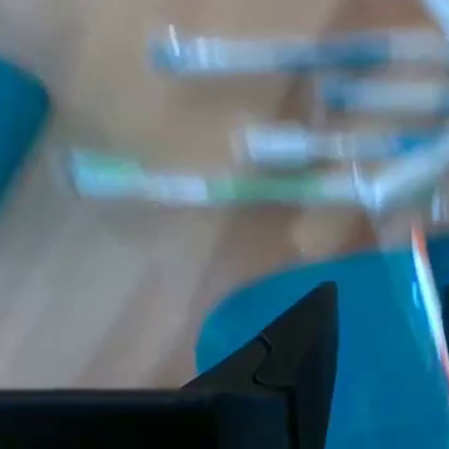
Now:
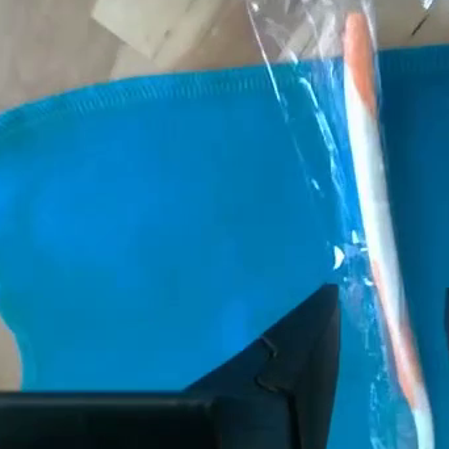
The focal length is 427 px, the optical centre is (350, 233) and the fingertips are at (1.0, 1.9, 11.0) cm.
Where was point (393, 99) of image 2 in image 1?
[436, 259]
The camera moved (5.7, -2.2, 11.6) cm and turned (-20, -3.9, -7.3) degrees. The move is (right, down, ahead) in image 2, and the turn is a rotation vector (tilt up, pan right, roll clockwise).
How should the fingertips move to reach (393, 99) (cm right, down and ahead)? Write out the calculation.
Same point in image 1: (436, 259)
Lens distortion: small
With the camera's turn undone = (436, 259) rotated by (20, 3.9, 7.3) degrees = (476, 120)
Shift in x = 476 − 393 = 83 px
Pixels from centre = 476 − 350 = 126 px
Depth = (focal length × move right − pixels from centre × move ahead) / shift = (427 × 5.7 − 126 × 11.6) / 83 = (2433.9 − 1461.6) / 83 = 972.3 / 83 = 11.7 cm
Right of the camera = (x − centre x) × depth / focal length = (393 − 350) × 11.7 / 427 = 1.2 cm
Down from the camera = (y − centre y) × depth / focal length = (99 − 233) × 11.7 / 427 = -3.7 cm
From the fingertips = (right, down, depth) − fingertips = (1.2, -3.7, 11.7) − (1.0, 1.9, 11.0) = (0.2, -5.6, 0.7) cm
Between the fingers? no
